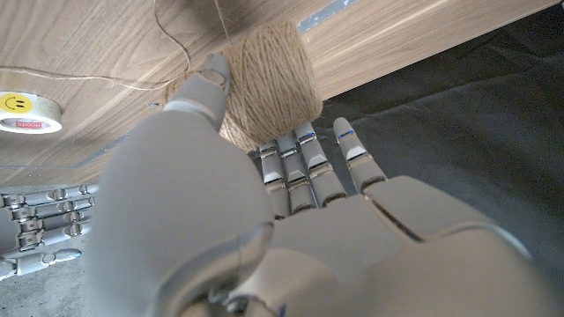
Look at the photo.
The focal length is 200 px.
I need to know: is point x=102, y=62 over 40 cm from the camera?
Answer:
no
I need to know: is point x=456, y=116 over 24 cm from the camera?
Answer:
yes
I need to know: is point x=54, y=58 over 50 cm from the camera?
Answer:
no
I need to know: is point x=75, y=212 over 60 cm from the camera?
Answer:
no
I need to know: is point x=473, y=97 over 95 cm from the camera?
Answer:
no
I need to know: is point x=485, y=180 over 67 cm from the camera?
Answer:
no
